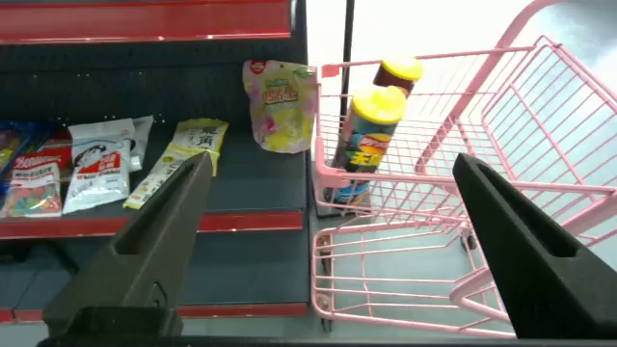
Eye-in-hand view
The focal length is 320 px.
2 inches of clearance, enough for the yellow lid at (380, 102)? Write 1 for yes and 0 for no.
0

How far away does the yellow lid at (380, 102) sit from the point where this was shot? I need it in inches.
Approx. 15.2 inches.

